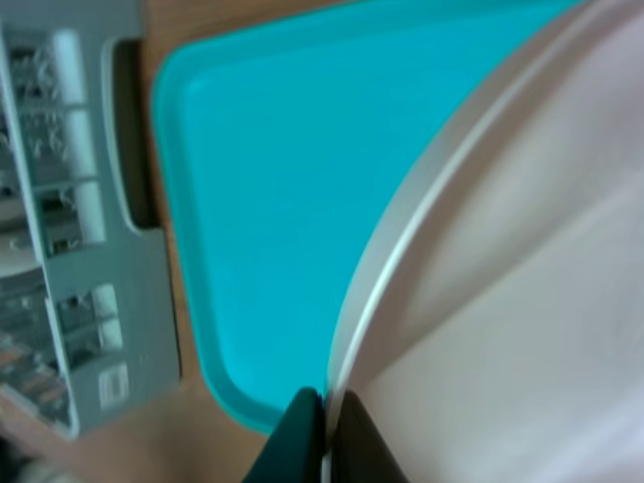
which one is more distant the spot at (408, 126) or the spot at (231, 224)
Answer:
The spot at (231, 224) is farther.
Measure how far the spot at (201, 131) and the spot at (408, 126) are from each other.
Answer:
Close to 167 millimetres.
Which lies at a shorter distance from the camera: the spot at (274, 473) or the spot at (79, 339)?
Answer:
The spot at (274, 473) is closest.
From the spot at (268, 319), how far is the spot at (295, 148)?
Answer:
I get 136 millimetres.
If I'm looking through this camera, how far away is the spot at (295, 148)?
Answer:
Close to 307 millimetres.
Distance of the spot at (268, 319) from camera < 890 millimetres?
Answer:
Yes
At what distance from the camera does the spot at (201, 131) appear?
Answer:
Approximately 350 millimetres.
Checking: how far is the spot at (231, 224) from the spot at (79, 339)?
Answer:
Straight line: 151 millimetres.
